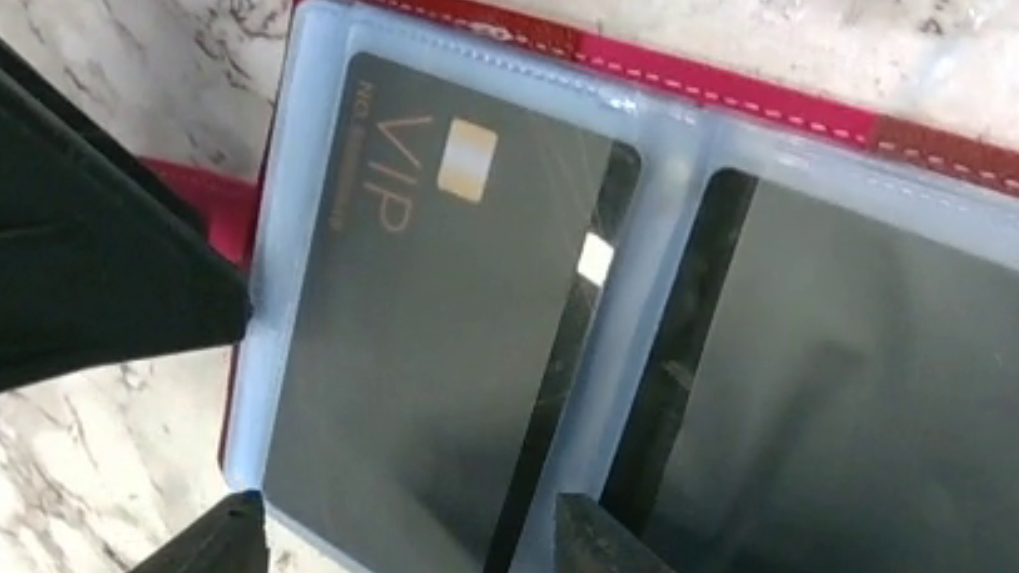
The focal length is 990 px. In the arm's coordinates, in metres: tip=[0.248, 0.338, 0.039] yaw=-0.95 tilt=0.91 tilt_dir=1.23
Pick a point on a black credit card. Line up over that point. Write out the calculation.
Black credit card: pixel (469, 223)
Where the gripper would land: (467, 493)
Offset right in the picture ≈ 0.002 m
Offset up in the picture ≈ 0.043 m
Picture right, in the arm's axes = (cos(yaw), sin(yaw)) = (cos(-0.95), sin(-0.95)) = (0.582, -0.813)
Picture up, in the arm's axes = (-sin(yaw), cos(yaw)) = (0.813, 0.582)
Move = offset right × picture right + offset up × picture up = 0.002 × (0.582, -0.813) + 0.043 × (0.813, 0.582) = (0.036, 0.023) m
New position = tip + move = (0.248, 0.338) + (0.036, 0.023) = (0.284, 0.361) m
Distance to move = √(0.036² + 0.023²) = 0.043 m
Lined up to begin with (within 0.02 m)? 0.043 ≥ 0.02, so no
